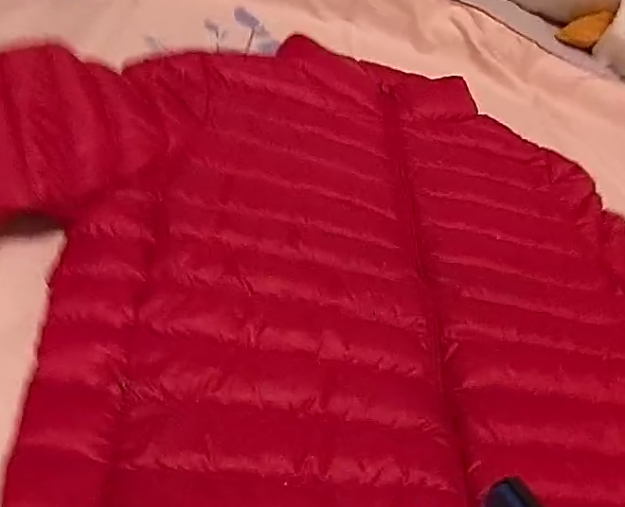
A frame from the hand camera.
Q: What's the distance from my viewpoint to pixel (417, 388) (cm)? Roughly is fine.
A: 30 cm
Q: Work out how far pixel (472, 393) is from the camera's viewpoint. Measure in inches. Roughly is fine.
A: 12 in
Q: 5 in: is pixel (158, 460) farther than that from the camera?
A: yes
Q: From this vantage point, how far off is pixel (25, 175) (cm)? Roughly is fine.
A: 31 cm
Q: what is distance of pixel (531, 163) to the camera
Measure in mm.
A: 515 mm
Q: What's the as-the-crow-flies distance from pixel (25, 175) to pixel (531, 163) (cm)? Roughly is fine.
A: 43 cm
